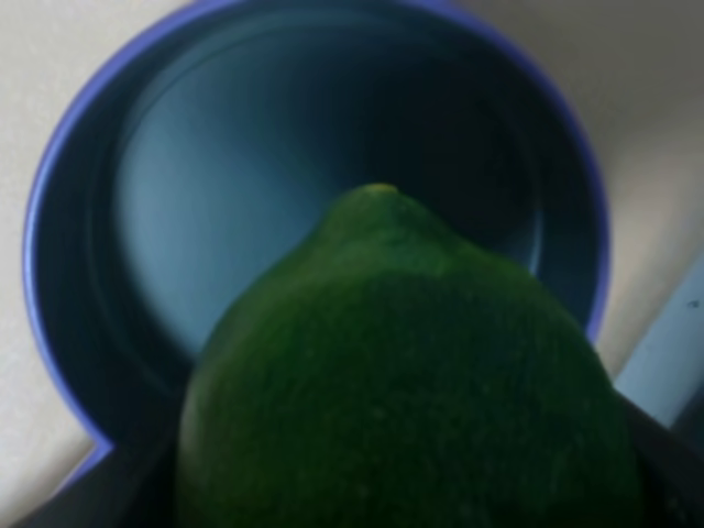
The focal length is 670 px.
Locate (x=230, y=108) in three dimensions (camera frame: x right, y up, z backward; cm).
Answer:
(-3.5, 4.3, -18.2)

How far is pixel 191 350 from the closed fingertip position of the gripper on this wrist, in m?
0.09

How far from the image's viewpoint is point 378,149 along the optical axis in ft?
0.63

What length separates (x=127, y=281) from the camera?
7.48 inches

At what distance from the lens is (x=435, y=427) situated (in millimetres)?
71

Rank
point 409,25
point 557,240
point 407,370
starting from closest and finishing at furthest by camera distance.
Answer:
point 407,370 < point 409,25 < point 557,240

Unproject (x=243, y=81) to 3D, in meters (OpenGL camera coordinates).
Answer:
(-0.031, 0.050, -0.180)

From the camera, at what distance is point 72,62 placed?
0.18 metres

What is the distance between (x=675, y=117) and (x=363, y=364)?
16.8cm

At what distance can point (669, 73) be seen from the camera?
19.6 centimetres

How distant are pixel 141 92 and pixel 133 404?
0.08 m

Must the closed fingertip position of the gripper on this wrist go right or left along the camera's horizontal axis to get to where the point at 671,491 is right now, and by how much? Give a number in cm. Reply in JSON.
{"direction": "right", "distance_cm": 4.0}

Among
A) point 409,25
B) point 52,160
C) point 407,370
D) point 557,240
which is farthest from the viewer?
point 557,240

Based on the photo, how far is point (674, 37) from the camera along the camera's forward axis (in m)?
0.19

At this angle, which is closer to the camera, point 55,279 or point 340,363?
point 340,363

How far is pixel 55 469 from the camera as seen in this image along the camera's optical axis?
8.46 inches

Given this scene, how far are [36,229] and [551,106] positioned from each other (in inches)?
4.95

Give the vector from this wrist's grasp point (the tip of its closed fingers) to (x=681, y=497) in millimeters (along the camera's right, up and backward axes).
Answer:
(40, -1, 34)

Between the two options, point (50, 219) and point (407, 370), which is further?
point (50, 219)

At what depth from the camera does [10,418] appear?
21.0cm

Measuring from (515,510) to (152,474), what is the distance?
0.06 metres

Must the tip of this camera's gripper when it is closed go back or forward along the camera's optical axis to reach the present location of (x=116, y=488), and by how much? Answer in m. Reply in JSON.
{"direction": "back", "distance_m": 0.029}

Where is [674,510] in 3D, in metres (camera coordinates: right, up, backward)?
(0.043, -0.033, -0.092)

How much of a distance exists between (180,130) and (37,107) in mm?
38

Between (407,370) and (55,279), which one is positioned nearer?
(407,370)

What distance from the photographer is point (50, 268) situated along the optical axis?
0.16 meters

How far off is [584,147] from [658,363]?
9.5 centimetres
